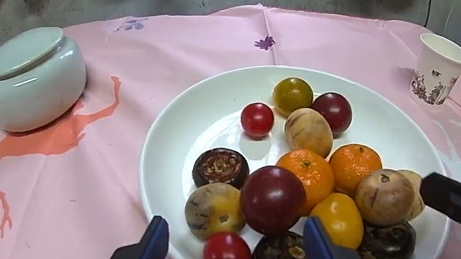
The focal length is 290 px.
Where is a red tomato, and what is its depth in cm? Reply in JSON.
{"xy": [228, 256], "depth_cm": 15.4}
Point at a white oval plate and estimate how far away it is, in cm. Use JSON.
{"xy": [201, 121], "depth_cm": 26.5}
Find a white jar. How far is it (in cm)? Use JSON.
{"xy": [34, 80], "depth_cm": 23.8}
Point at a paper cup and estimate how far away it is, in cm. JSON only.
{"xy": [443, 59], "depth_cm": 26.0}
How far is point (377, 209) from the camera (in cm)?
16.0
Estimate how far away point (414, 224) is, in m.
0.193
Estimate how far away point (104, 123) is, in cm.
27.7
